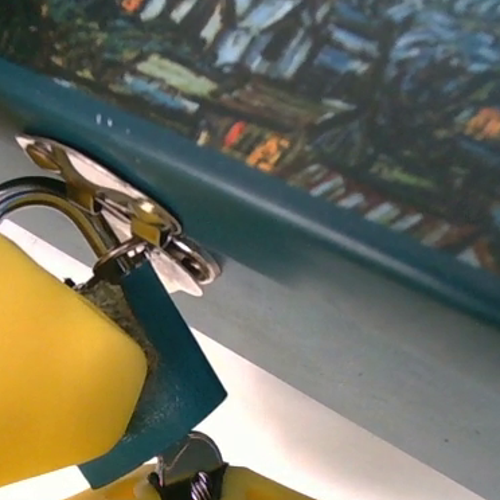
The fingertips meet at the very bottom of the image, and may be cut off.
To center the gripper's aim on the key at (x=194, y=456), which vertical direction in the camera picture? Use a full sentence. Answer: In the camera picture, the vertical way to aim at the key at (x=194, y=456) is up.
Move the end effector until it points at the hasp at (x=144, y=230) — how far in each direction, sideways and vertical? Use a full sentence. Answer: The end effector points straight at the hasp at (x=144, y=230) after shifting 0.007 m to the left and 0.050 m up.
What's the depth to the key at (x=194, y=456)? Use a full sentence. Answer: The key at (x=194, y=456) has a depth from the camera of 0.085 m.
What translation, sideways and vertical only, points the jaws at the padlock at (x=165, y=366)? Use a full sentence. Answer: For a straight-on approach to the padlock at (x=165, y=366), shift the end effector 0.005 m to the left and 0.030 m up.
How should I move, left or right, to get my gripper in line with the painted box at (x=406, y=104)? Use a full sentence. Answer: From the hand's current position, the painted box at (x=406, y=104) is to the right.
